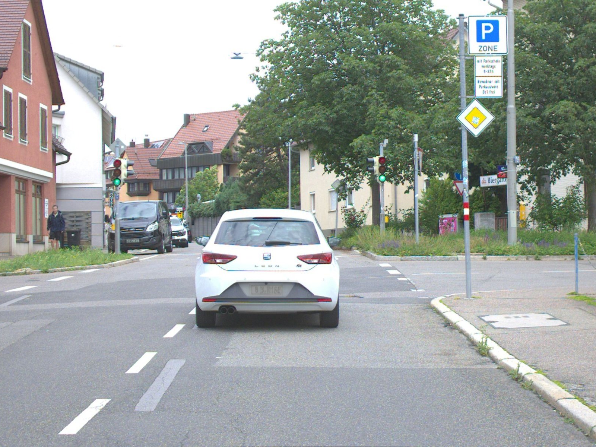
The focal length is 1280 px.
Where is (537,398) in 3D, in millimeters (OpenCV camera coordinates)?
(1891, 1375, 10055)

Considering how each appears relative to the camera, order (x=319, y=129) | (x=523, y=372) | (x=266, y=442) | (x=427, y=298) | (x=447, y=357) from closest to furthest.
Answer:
(x=266, y=442) < (x=523, y=372) < (x=447, y=357) < (x=427, y=298) < (x=319, y=129)

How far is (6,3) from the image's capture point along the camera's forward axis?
43374 millimetres

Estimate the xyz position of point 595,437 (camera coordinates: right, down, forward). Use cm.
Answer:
(194, 139, 831)

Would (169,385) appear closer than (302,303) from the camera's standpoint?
Yes

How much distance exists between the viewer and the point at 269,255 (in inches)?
568

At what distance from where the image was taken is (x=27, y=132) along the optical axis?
4266cm

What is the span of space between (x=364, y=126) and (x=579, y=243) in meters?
15.3

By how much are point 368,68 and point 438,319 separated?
1150 inches

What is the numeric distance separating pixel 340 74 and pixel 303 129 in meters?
2.45

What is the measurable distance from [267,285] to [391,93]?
3098 cm

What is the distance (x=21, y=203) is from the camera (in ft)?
140

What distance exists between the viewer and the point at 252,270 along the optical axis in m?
14.4

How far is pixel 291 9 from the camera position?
48328 millimetres

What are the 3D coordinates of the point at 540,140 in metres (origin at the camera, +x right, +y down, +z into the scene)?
(6.96, -2.36, 36.56)

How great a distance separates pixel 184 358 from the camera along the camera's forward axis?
41.0 feet

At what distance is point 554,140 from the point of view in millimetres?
37389

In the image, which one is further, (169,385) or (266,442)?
(169,385)

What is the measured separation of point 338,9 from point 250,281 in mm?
35225

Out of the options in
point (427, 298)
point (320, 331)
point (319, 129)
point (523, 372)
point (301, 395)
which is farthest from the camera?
point (319, 129)

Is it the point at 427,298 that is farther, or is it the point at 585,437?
the point at 427,298

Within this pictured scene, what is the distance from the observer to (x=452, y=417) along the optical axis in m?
9.37

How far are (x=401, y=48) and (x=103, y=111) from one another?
18.3 metres
